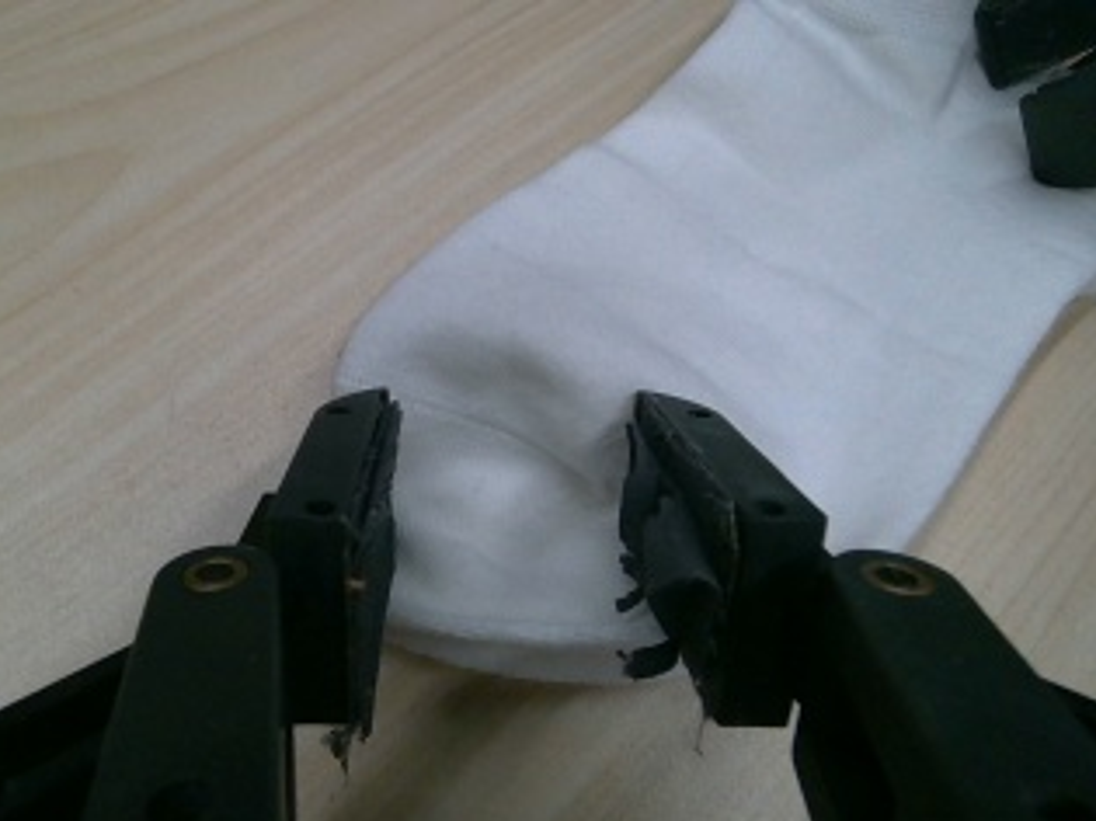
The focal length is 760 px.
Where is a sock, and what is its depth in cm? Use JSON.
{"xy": [756, 276], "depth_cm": 12.4}
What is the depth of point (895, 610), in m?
0.06
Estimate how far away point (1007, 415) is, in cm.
12.5
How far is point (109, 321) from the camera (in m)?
0.12
